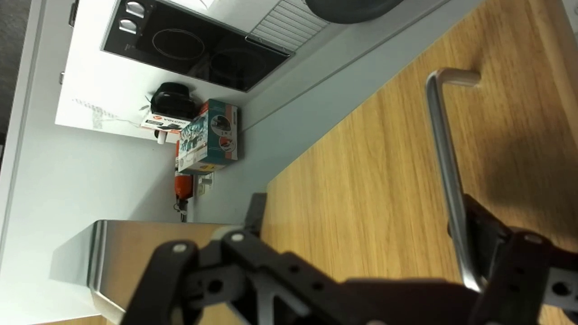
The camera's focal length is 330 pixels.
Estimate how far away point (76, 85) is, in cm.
116.9
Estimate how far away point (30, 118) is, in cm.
146.9
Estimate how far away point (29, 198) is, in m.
1.380
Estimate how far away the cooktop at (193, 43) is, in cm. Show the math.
Real size ≈ 49.6 cm
Edges: (111, 19), (275, 68)
Apparent size = √((275 - 111)² + (68 - 19)²) = 171 px
Depth = focal length × real size / apparent size = 330 × 49.6 / 171 = 95.7 cm
